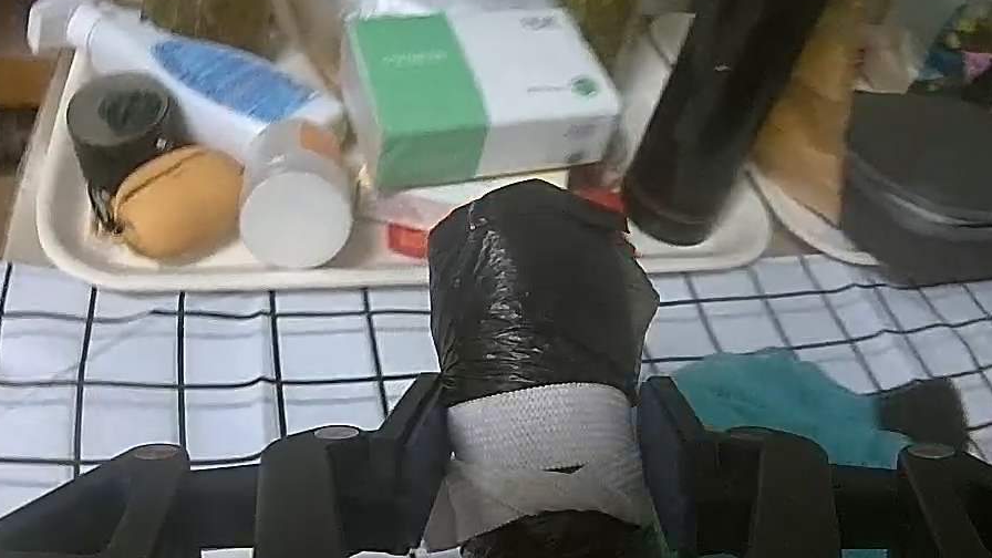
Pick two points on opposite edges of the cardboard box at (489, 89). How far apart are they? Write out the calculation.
Physical size ≈ 14.1 cm
Edge pixels: (346, 108), (605, 74)
Size in the image = √((605 - 346)² + (108 - 74)²) = 261 px
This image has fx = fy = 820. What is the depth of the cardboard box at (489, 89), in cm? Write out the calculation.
Depth = focal length × physical size / size in the image = 820 × 14.1 / 261 = 44.3 cm
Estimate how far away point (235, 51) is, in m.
0.461
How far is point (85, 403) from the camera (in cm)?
31.2
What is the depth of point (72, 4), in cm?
46.1
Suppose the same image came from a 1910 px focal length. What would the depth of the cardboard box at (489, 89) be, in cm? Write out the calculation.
Depth = focal length × physical size / size in the image = 1910 × 14.1 / 261 = 103.2 cm
